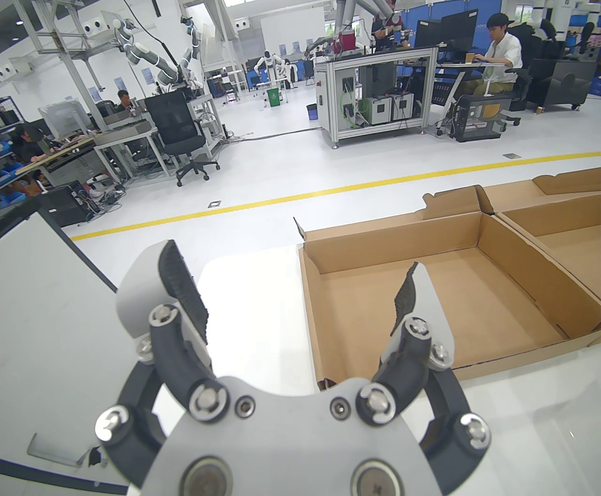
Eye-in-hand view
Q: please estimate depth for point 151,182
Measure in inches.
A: 126.5 in
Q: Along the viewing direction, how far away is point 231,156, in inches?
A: 135.3 in
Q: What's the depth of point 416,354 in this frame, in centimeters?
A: 7.4 cm
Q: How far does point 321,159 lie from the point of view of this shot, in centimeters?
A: 270.7 cm
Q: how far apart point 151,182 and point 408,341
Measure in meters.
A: 3.919 m
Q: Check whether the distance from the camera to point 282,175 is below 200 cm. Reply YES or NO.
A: NO
